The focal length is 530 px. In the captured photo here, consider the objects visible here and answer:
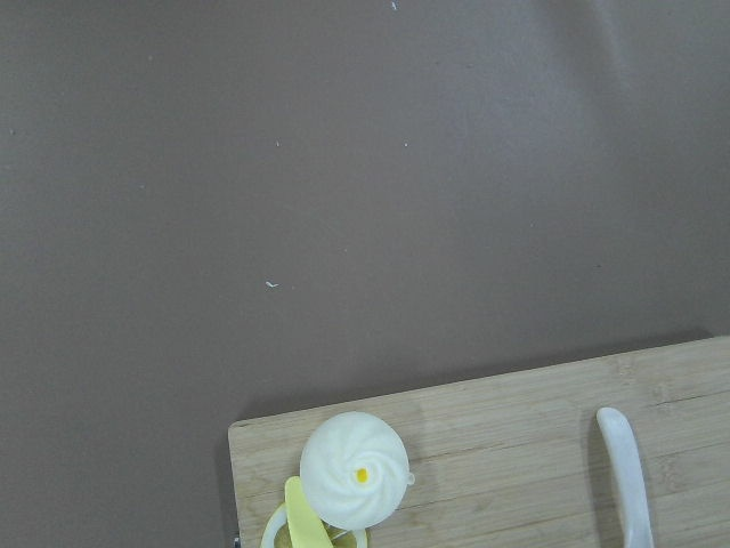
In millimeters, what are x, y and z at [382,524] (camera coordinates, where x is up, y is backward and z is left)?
(-141, -302, -10)

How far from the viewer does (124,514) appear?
302 millimetres

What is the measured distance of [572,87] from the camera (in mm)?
384

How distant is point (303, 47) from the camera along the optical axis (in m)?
0.367

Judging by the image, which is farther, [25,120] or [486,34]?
[486,34]

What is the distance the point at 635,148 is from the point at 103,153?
36.5 cm

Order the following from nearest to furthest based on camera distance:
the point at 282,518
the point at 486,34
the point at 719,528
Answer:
the point at 282,518 → the point at 719,528 → the point at 486,34

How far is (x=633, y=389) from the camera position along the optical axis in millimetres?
333

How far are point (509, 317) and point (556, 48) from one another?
0.668 ft

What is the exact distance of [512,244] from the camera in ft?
1.175

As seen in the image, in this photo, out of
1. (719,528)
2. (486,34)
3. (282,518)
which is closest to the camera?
(282,518)

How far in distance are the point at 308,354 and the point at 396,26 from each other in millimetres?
238

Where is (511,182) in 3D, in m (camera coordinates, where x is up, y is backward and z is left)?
(0.066, -0.366, -0.101)

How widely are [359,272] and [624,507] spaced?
214 millimetres

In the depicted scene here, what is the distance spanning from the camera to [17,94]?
0.340m

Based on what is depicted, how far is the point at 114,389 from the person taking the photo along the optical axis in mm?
314

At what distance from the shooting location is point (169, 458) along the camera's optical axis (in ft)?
1.018

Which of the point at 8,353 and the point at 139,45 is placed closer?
the point at 8,353

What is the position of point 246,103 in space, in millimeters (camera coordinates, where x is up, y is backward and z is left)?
(116, -355, 79)

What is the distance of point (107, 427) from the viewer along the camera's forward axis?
31.0cm

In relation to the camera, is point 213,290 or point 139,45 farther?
point 139,45

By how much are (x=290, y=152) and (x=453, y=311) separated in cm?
15.0

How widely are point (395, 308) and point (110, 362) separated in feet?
0.577
